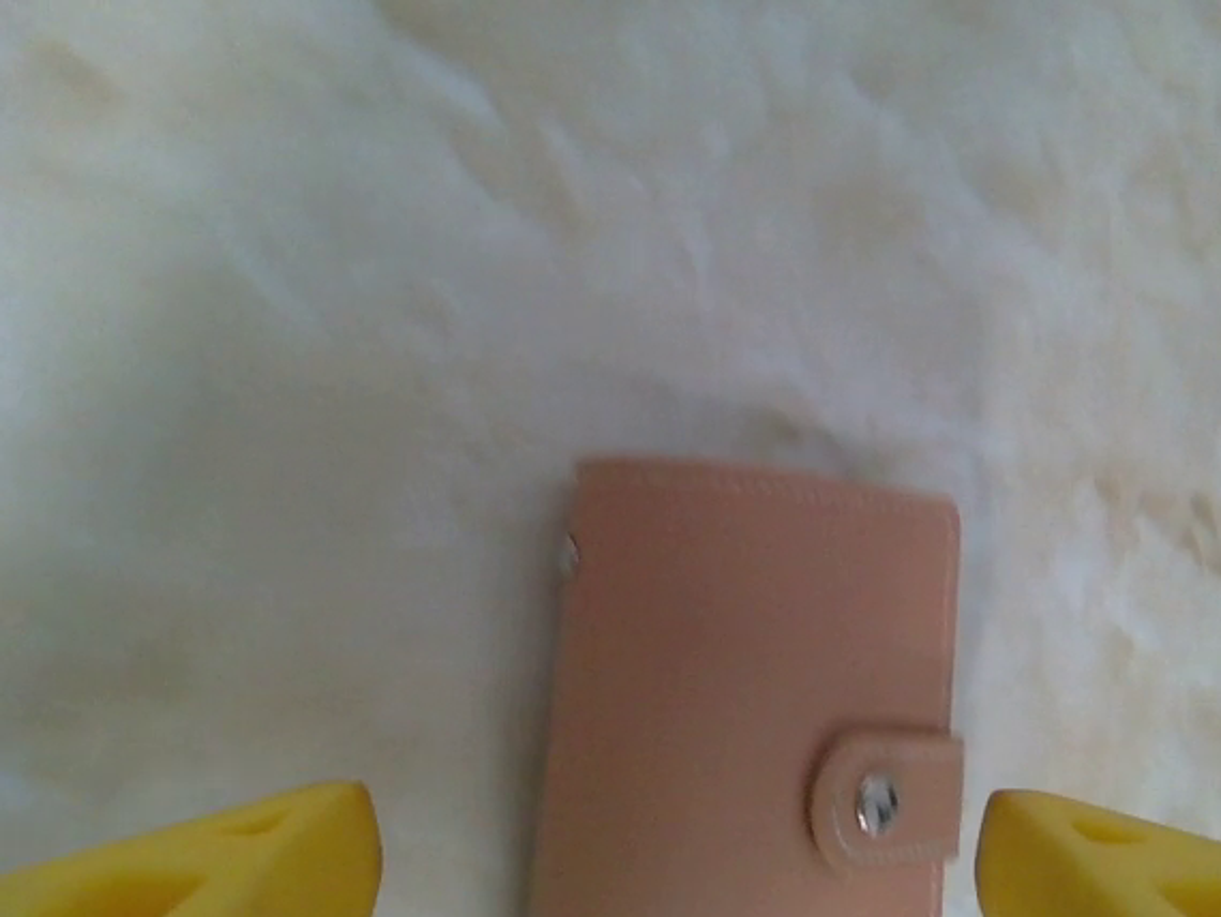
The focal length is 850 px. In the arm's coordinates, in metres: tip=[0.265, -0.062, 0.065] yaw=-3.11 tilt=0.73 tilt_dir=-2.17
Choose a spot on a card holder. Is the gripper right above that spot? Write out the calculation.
Card holder: pixel (740, 750)
Where the gripper would land: (567, 776)
Error right in the image ~ 0.023 m
Error up in the image ~ 0.003 m
Image right, in the arm's axes = (cos(yaw), sin(yaw)) = (cos(-3.11), sin(-3.11)) = (-1.000, -0.032)
Image up, in the arm's axes = (-sin(yaw), cos(yaw)) = (0.032, -1.000)
Move = error right * image right + error up * image up = 0.023 * (-1.000, -0.032) + 0.003 * (0.032, -1.000) = (-0.023, -0.004) m
Goal = tip + move = (0.265, -0.062) + (-0.023, -0.004) = (0.242, -0.066) m
Length of the move = sqrt((-0.023)**2 + (-0.004)**2) = 0.023 m
Lined up (within 0.02 m)? 0.023 >= 0.02, so no
